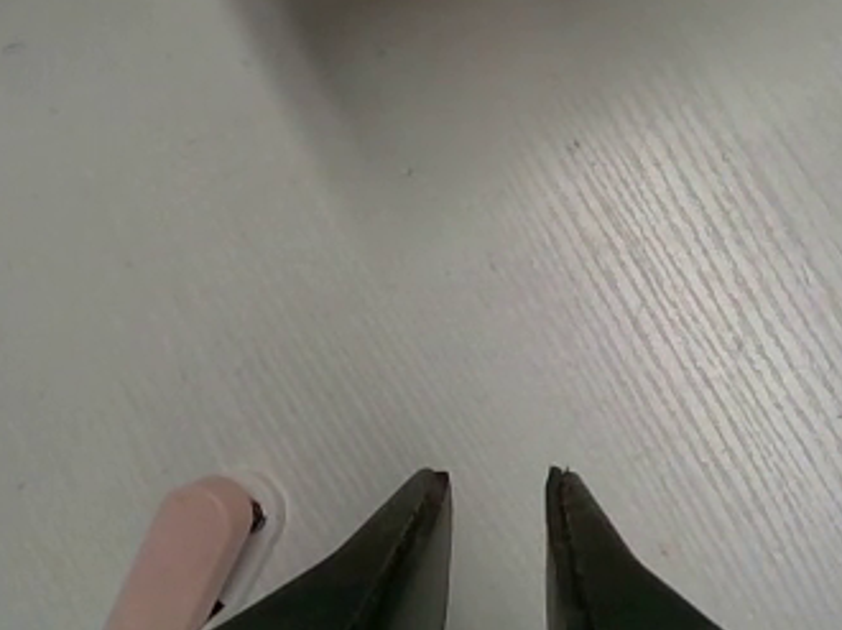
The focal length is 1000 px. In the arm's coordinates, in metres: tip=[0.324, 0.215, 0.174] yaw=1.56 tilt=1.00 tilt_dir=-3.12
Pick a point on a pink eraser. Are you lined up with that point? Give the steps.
Pink eraser: at (195, 542)
Where the gripper would land if it went straight down: (540, 496)
Gap right in the image ≈ -0.093 m
Gap up in the image ≈ -0.014 m
Image right, in the arm's axes = (cos(yaw), sin(yaw)) = (cos(1.56), sin(1.56)) = (0.011, 1.000)
Image up, in the arm's axes = (-sin(yaw), cos(yaw)) = (-1.000, 0.011)
Move = gap right × image right + gap up × image up = -0.093 × (0.011, 1.000) + (-0.014) × (-1.000, 0.011) = (0.013, -0.093) m
Goal = tip + move = (0.324, 0.215) + (0.013, -0.093) = (0.337, 0.122) m
Distance to move = √(0.013² + (-0.093)²) = 0.094 m
Lined up (within 0.02 m)? 0.094 ≥ 0.02, so no
